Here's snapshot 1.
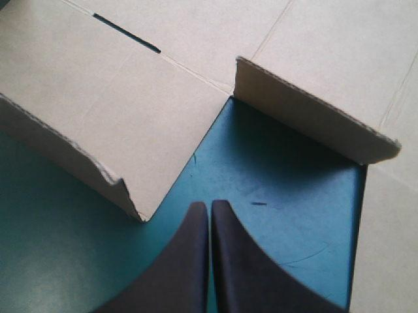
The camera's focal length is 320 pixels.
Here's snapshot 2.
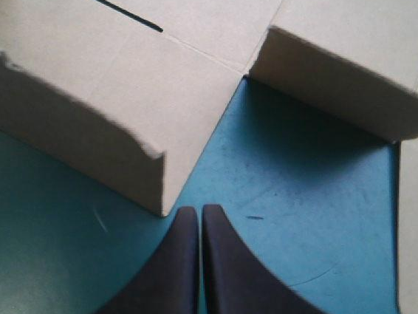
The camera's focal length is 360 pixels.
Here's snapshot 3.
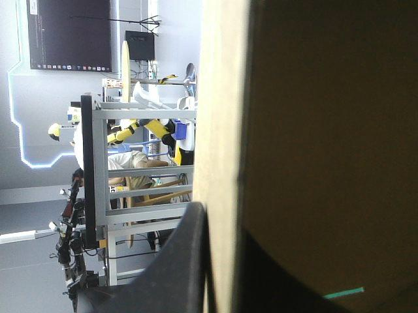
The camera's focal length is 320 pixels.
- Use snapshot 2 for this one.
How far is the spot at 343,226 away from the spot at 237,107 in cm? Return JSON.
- {"estimate_cm": 9.3}
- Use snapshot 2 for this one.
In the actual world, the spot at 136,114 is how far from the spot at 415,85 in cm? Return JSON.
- {"estimate_cm": 18.4}
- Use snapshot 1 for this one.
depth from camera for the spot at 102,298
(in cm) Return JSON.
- {"estimate_cm": 18.8}
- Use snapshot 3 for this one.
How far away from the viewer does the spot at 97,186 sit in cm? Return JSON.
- {"estimate_cm": 214.5}
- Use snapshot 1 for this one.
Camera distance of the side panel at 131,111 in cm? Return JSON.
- {"estimate_cm": 22.3}
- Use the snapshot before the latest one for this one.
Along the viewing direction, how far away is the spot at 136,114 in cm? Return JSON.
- {"estimate_cm": 22.0}
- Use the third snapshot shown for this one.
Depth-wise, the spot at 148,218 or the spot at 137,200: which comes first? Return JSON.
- {"estimate": "spot at 148,218"}
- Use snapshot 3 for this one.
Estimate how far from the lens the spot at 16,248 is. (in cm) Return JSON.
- {"estimate_cm": 413.0}
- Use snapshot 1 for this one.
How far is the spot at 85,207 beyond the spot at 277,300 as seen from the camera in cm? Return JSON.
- {"estimate_cm": 14.1}
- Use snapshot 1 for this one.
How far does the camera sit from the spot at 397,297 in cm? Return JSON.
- {"estimate_cm": 20.0}
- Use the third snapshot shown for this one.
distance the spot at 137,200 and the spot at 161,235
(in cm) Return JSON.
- {"estimate_cm": 90.0}
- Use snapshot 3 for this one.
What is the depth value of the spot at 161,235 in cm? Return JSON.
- {"estimate_cm": 335.8}
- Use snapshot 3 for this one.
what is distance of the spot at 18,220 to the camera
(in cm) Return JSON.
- {"estimate_cm": 480.8}
